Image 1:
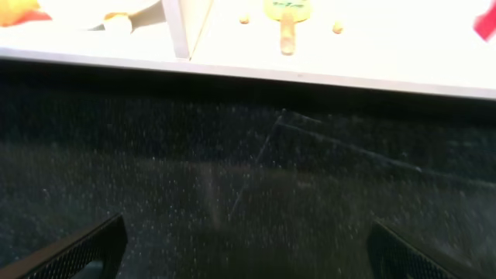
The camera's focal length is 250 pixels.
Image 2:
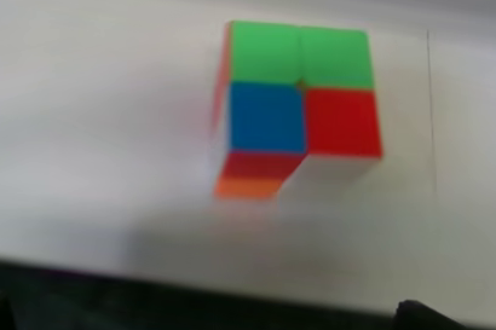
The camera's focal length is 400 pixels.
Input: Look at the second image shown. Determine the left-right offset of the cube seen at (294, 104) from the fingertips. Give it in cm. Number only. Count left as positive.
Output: -2.9
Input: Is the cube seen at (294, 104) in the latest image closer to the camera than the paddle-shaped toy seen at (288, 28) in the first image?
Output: yes
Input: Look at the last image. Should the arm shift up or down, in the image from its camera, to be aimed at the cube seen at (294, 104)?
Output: up
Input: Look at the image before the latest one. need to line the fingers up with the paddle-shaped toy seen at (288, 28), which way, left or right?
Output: right
